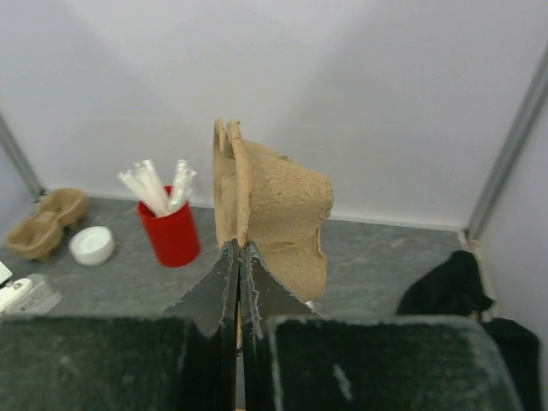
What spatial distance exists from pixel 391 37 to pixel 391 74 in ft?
0.21

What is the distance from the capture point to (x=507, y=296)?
72.2cm

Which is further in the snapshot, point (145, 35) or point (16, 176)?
point (16, 176)

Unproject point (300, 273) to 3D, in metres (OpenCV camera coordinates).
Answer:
(0.012, 0.032, 0.173)

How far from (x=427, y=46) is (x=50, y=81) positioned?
31.61 inches

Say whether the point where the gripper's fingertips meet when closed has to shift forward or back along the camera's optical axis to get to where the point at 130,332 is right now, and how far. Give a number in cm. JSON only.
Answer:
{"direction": "back", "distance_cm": 11.7}

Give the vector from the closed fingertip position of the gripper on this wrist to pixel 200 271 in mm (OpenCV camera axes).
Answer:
(-148, 129, 655)

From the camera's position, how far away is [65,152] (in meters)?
0.96

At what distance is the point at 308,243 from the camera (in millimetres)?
176

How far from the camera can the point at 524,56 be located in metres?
0.64

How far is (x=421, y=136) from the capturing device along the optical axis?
76.4 centimetres

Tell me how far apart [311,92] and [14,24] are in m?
0.65

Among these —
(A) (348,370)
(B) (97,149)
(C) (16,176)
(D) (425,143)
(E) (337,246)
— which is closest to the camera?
(A) (348,370)

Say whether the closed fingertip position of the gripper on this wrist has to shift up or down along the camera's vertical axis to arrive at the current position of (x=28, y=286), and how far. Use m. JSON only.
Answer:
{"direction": "down", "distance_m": 0.046}

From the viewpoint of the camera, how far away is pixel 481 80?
0.68 metres

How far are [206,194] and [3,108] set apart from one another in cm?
56.9

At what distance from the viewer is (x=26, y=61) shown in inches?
31.34

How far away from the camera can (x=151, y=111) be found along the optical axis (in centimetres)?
83.3

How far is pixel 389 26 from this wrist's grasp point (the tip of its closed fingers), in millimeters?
625

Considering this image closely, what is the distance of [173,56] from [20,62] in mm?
383

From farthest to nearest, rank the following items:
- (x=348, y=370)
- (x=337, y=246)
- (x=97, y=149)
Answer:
1. (x=97, y=149)
2. (x=337, y=246)
3. (x=348, y=370)

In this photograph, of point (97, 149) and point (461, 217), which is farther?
point (97, 149)

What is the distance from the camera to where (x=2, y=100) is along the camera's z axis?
88.0 cm

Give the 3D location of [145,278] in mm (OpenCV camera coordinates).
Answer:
(-285, 162, 795)

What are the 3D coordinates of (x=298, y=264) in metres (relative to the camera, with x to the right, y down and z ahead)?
(0.011, 0.027, 0.174)

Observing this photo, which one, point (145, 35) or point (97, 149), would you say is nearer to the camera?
point (145, 35)

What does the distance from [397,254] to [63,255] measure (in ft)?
2.54
